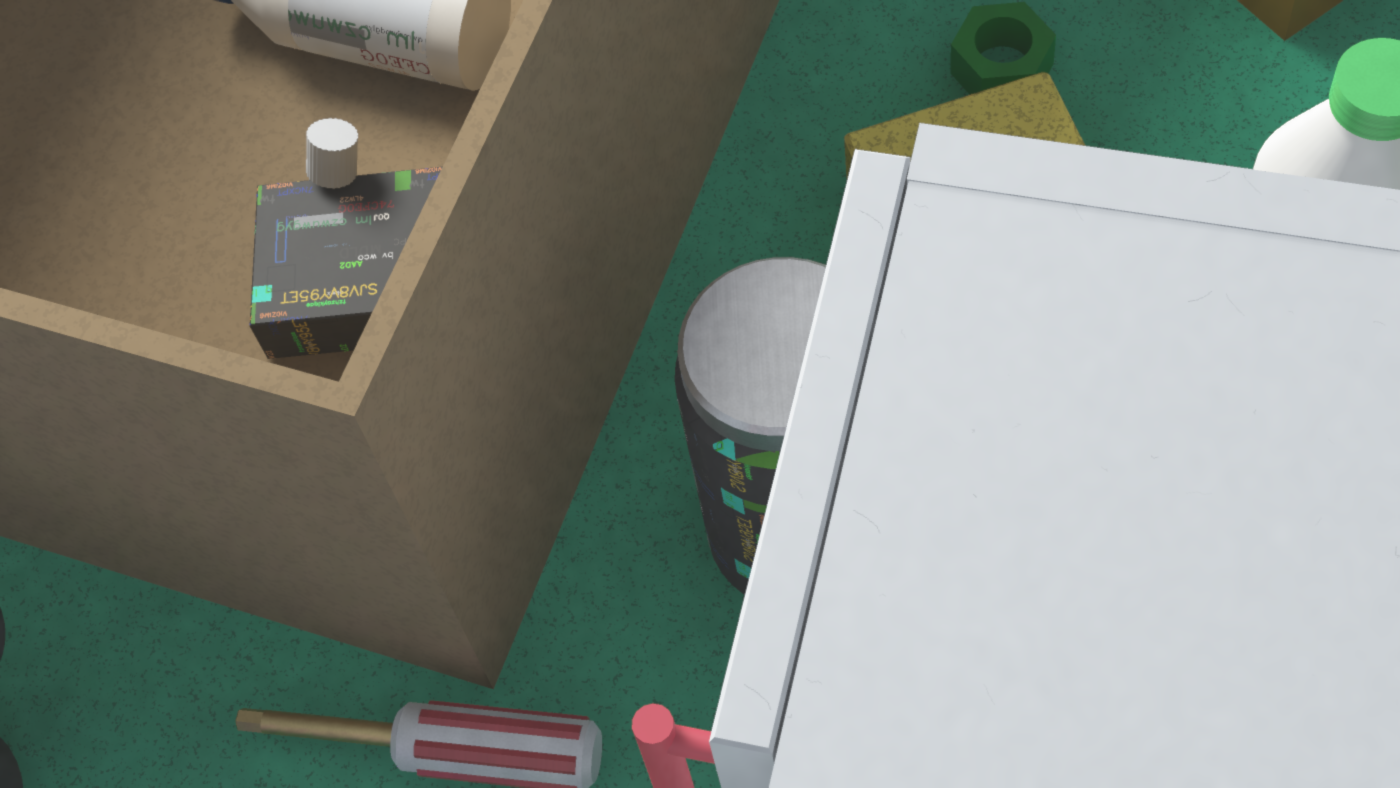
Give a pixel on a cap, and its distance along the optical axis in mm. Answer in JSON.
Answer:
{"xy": [331, 153], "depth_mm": 845}

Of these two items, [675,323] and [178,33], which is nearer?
[675,323]

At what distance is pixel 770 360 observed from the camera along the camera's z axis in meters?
0.673

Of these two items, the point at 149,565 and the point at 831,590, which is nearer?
the point at 831,590

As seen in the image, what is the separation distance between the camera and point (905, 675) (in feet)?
1.481

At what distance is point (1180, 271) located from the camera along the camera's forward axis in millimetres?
493

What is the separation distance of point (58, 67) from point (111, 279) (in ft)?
0.401

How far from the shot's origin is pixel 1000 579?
18.11 inches

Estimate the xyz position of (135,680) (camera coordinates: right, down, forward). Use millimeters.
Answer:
(-217, 110, 799)

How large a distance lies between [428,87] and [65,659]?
0.959 ft

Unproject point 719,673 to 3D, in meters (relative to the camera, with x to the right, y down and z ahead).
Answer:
(0.007, 0.105, 0.778)

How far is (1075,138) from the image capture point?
833 mm

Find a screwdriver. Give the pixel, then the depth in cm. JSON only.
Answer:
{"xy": [461, 741], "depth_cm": 74.8}

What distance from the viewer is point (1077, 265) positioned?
0.497 m

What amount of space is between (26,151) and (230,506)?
300 mm

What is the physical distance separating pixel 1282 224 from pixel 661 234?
0.381 m

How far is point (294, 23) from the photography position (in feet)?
2.943

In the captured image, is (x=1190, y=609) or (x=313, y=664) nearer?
(x=1190, y=609)

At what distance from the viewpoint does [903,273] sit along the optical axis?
50.0 cm
